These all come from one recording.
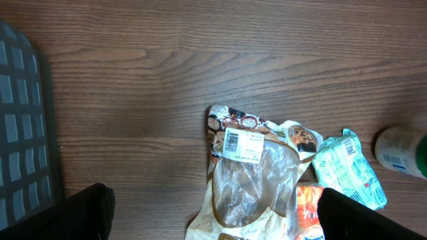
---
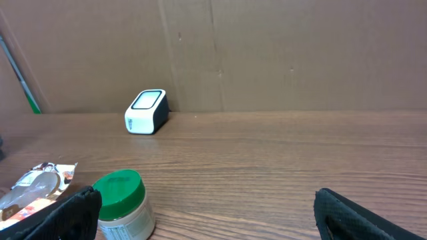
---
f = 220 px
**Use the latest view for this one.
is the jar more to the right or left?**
left

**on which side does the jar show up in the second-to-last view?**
right

